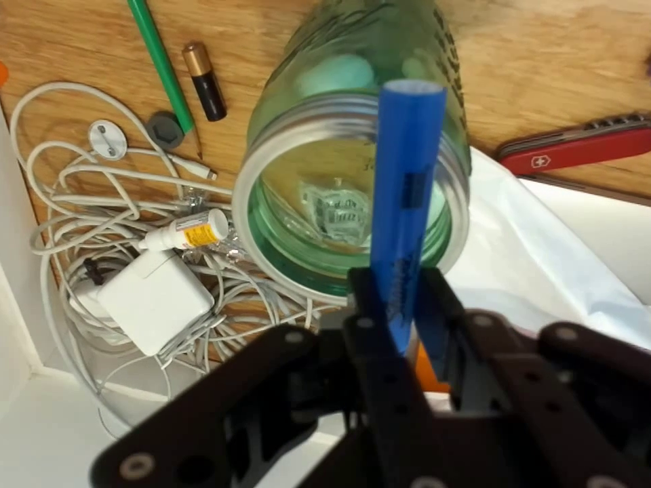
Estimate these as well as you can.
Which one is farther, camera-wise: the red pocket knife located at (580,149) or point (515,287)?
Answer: Point (515,287).
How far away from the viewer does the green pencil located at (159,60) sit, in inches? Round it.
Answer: Approximately 13 inches.
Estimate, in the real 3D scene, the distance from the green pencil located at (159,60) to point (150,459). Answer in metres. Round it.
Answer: Approximately 0.29 metres.
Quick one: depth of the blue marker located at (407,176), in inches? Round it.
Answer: Approximately 6 inches.
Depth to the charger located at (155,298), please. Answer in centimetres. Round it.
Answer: Approximately 41 centimetres.
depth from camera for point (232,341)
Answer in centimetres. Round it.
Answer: Approximately 46 centimetres.
